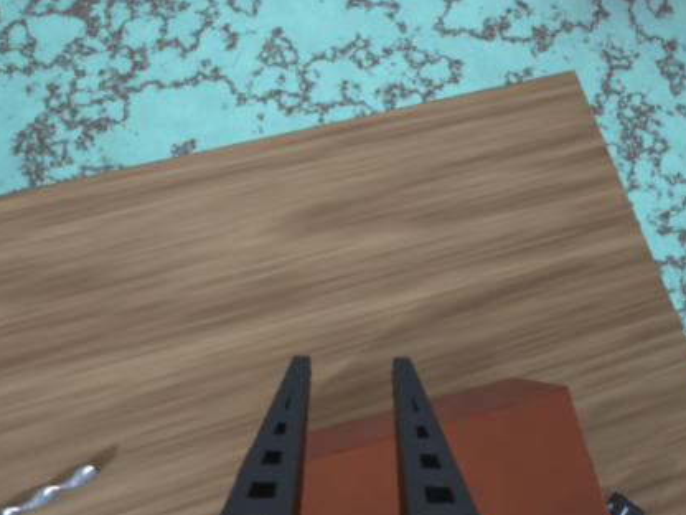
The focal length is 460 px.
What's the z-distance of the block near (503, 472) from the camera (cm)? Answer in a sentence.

Its depth is about 17.8cm.

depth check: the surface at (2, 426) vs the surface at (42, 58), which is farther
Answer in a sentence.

The surface at (42, 58) lies farther out.

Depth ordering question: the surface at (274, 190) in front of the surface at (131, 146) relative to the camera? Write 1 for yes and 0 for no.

1

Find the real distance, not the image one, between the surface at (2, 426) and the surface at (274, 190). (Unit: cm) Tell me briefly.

Best guess: 16.5cm.

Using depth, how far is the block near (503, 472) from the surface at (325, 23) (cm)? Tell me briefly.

roughly 131.5cm

